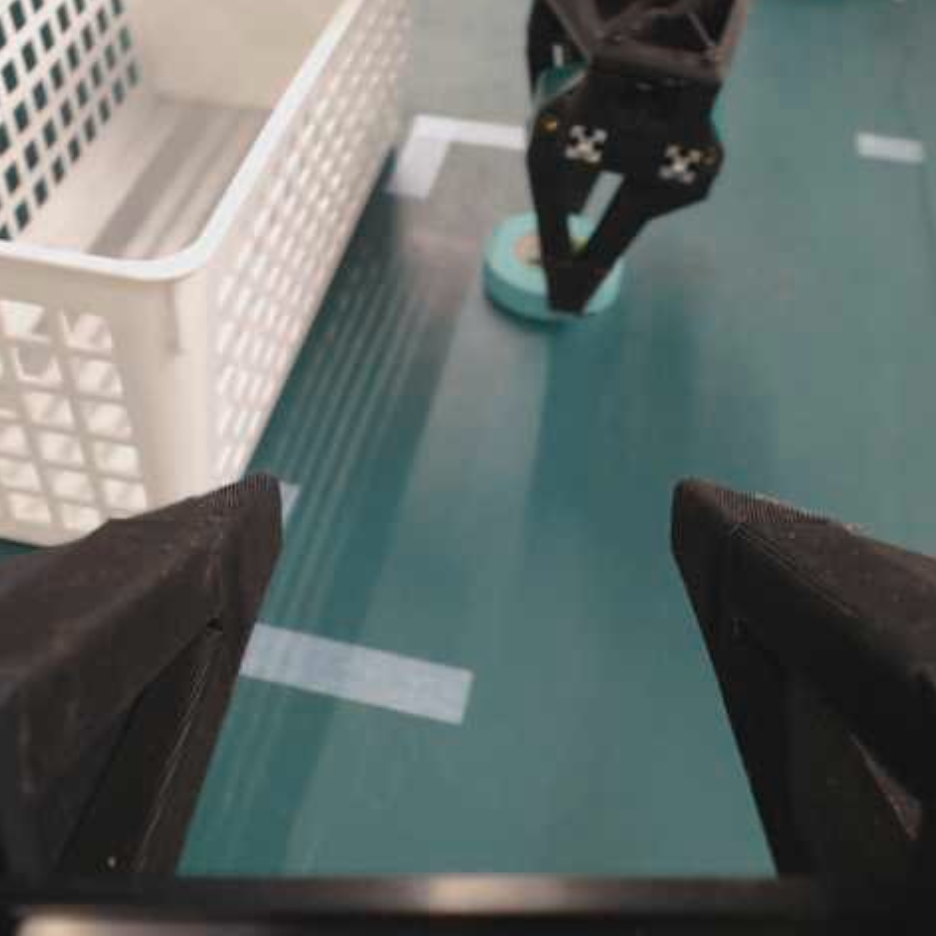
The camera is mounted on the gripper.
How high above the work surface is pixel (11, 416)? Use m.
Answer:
0.065 meters
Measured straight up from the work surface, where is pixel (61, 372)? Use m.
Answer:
0.087 meters
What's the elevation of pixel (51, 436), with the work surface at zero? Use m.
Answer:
0.056 meters
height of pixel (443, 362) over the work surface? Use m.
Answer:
0.000 meters
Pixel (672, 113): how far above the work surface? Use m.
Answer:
0.102 meters
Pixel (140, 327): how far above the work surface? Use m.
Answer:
0.108 meters
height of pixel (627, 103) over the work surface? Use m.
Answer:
0.103 meters
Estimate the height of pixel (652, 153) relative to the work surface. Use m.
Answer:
0.087 meters
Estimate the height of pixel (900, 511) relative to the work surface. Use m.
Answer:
0.000 meters
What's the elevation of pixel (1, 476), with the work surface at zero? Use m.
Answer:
0.038 meters
